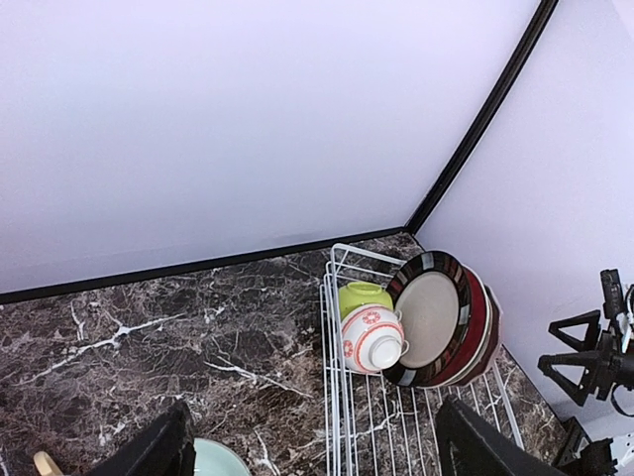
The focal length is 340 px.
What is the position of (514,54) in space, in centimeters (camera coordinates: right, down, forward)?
(50.3, -45.3, 64.1)

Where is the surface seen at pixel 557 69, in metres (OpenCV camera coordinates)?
(0.585, -0.399, 0.582)

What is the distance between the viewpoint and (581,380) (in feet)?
0.878

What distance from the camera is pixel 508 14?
537 millimetres

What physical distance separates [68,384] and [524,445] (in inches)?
32.14

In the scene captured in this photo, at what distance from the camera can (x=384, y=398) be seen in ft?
1.692

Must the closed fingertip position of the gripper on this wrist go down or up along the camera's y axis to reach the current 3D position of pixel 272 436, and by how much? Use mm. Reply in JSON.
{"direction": "down", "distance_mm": 216}

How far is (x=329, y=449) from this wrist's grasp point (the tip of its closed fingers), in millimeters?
414

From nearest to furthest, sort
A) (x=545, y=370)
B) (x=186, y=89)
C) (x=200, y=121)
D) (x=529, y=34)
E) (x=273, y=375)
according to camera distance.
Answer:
(x=545, y=370), (x=186, y=89), (x=200, y=121), (x=273, y=375), (x=529, y=34)

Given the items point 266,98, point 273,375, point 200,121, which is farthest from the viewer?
point 273,375

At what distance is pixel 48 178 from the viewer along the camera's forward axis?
341 mm

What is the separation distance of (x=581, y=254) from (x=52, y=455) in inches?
40.32

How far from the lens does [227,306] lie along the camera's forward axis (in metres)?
0.547

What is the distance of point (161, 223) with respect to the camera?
1.660 ft

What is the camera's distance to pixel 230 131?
457mm

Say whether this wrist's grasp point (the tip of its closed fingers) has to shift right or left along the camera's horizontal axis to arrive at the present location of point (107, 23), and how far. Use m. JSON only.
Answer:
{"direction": "left", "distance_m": 0.214}

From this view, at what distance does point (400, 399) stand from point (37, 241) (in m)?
0.630

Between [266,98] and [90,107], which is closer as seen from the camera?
[90,107]

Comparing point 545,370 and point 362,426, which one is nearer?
point 545,370

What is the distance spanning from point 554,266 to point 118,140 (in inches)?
35.40

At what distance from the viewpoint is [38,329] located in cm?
37.6

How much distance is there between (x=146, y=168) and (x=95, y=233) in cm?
13.4

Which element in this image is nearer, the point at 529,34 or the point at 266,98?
the point at 266,98

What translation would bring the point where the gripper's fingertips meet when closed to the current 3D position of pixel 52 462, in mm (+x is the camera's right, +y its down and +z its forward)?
(-274, 182, 141)

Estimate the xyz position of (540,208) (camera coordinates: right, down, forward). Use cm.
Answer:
(55.5, -7.4, 68.4)

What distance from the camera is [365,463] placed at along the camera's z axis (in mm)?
420

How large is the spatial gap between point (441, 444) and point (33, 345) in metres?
0.518
